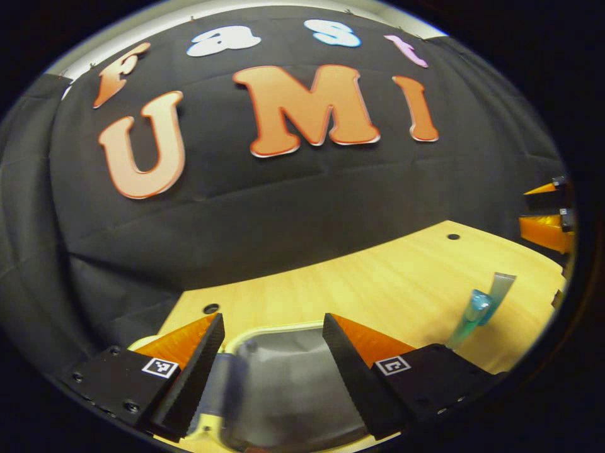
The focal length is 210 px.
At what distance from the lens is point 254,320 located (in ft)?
1.496

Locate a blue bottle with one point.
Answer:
(472, 311)

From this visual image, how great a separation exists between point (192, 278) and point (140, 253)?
20.3 centimetres

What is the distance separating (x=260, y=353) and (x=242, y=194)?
440 mm

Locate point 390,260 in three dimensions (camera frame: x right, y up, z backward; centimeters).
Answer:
(29.8, -12.7, -62.3)

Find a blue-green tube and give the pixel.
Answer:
(499, 286)

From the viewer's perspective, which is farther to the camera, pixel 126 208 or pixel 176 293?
pixel 176 293

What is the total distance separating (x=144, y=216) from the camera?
45.1 centimetres

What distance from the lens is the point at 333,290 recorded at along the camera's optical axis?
21.12 inches

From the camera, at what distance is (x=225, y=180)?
48.6 centimetres

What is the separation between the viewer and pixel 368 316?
0.414m

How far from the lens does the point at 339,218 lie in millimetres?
639

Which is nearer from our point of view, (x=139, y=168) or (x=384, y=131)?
(x=139, y=168)

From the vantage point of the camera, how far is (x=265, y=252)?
61.6 cm

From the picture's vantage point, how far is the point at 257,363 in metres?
0.295

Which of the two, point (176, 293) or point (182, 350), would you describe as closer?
point (182, 350)

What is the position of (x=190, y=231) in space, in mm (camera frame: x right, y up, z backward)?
(-319, -15, -515)

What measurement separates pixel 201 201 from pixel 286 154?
27.1 centimetres

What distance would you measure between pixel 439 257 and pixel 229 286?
2.386 feet
